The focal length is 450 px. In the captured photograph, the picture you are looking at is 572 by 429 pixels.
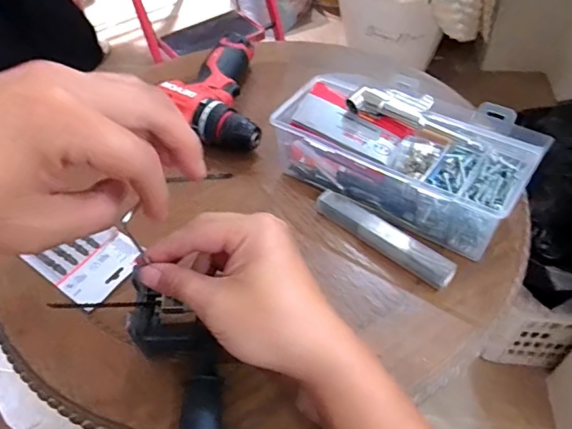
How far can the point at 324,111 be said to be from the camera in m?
0.483

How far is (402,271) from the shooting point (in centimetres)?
42.0

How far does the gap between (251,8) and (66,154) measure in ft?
5.639

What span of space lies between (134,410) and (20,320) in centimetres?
15.2

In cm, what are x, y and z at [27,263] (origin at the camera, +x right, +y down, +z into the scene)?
(-25.5, 4.8, 44.8)

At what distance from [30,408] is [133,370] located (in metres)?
0.730

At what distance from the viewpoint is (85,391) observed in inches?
14.52

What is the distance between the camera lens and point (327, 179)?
479 millimetres

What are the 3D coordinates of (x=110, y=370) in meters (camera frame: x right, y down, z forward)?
(-0.147, 0.131, 0.378)

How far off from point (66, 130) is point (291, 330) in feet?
0.509

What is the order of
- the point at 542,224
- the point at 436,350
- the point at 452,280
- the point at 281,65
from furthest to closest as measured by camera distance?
the point at 542,224, the point at 281,65, the point at 452,280, the point at 436,350

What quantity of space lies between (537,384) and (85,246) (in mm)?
876

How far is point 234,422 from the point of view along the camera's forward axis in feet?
1.122

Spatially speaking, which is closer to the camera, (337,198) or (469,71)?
(337,198)

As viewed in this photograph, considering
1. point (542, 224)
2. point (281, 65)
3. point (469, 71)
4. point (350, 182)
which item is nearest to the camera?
point (350, 182)

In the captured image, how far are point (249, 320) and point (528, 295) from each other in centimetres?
76.4

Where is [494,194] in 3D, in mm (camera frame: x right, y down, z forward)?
(183, -17, 398)

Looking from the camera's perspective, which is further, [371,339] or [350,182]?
[350,182]

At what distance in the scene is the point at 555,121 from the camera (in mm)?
924

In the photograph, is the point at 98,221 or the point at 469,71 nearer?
the point at 98,221

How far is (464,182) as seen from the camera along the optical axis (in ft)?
1.316

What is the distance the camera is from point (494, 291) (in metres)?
0.399

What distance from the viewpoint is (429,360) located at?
0.362 metres
